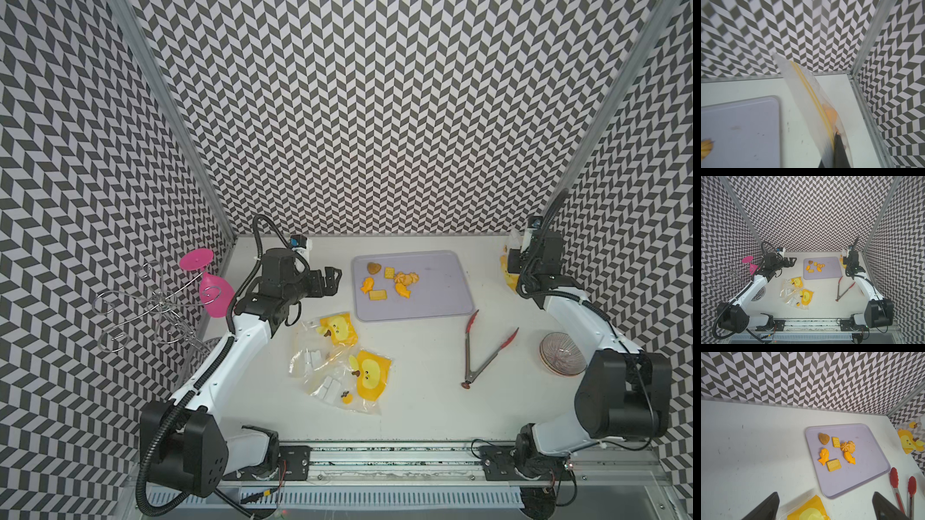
What's the depth to point (865, 111)? Roughly is fine.
351 mm

Measure point (831, 84) to point (740, 19), straight line. Roughly is fine.
337 mm

Tell me the distance between the camera and point (900, 20). Roughly is fine.
221 mm

Guess how far point (740, 19) is from the lens. Roughly is fine.
287 mm

In terms of distance to the camera, which is greater: point (773, 41) or point (831, 84)?
point (831, 84)

Which is more close to camera, point (745, 135) or point (829, 61)?
point (745, 135)

